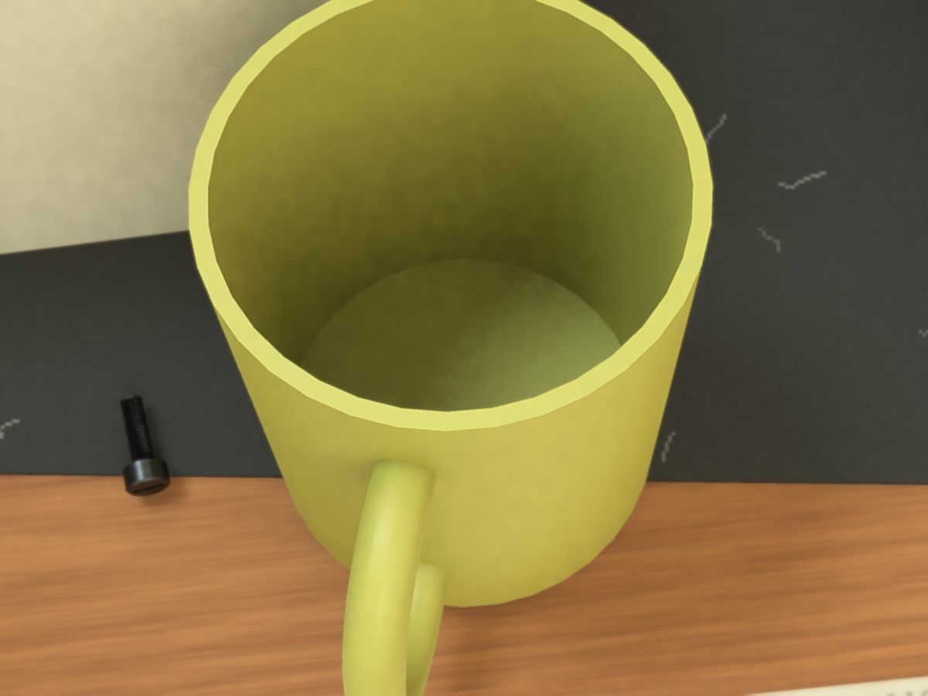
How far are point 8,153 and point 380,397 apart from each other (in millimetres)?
93

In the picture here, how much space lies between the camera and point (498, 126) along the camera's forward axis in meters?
0.29

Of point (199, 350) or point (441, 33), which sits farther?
point (199, 350)

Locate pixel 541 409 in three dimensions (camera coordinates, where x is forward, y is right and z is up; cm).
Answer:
(22.0, 1.1, -0.9)

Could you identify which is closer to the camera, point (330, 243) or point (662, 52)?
point (330, 243)

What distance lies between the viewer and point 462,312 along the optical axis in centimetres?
33.4

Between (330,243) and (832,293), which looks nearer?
(330,243)

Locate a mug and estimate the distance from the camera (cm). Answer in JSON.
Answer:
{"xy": [452, 287], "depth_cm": 33.7}

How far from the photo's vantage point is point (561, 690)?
0.31 m

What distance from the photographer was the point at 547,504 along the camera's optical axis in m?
0.26

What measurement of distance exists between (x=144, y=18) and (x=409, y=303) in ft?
0.30

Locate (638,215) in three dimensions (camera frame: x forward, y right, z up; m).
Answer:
(0.279, 0.032, 0.025)

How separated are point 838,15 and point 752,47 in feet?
0.08

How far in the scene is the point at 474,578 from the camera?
29.2 centimetres

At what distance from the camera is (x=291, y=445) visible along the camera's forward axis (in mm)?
255

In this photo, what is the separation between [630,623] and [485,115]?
0.356 feet

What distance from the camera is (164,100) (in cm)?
30.1

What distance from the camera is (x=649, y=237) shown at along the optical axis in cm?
27.8
